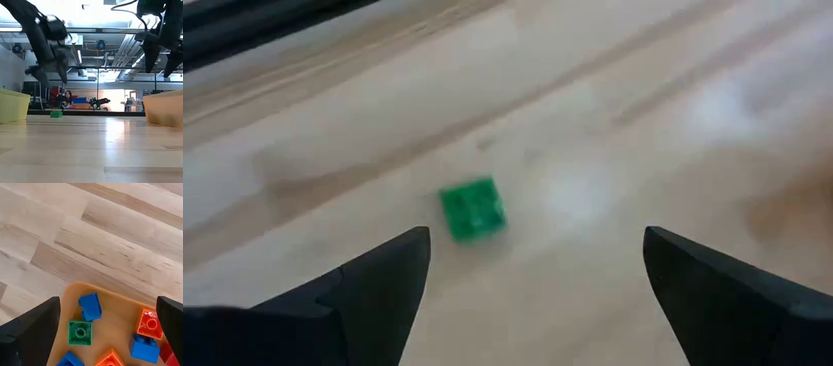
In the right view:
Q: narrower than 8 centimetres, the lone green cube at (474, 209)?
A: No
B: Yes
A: B
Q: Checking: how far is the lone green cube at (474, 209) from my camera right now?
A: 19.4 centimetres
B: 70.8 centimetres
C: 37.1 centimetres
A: A
